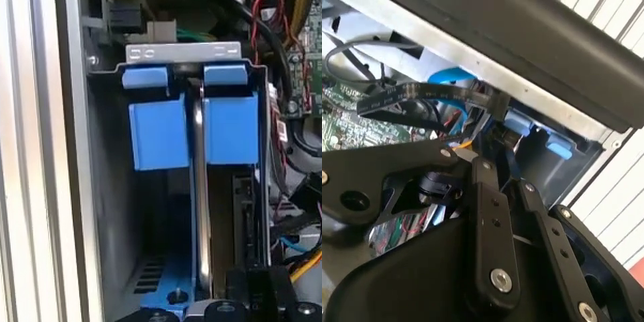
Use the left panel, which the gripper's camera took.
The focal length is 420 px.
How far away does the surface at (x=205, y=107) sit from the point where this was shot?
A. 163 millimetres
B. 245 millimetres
A
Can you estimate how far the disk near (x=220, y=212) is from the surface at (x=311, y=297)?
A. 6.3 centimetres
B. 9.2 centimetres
B
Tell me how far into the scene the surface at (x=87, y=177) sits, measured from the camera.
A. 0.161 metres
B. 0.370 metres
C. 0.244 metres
A
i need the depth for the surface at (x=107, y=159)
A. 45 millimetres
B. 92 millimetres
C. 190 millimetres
C
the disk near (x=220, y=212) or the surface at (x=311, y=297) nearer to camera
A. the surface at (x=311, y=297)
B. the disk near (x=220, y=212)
B
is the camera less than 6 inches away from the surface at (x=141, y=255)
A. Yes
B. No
B
